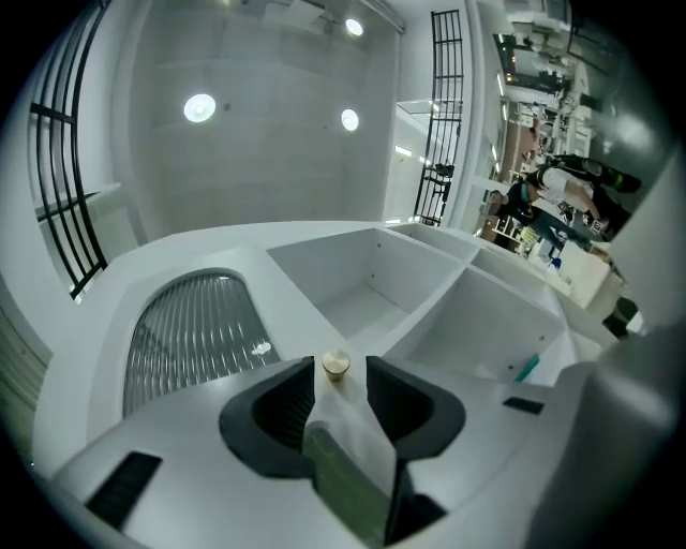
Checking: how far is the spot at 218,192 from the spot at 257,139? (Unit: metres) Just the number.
1.53
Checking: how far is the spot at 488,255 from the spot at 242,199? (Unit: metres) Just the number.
4.49
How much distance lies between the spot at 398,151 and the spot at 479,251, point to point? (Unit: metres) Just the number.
5.47
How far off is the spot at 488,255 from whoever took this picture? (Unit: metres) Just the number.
0.49
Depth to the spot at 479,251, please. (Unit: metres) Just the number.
0.50
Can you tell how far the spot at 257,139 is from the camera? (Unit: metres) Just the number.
2.85
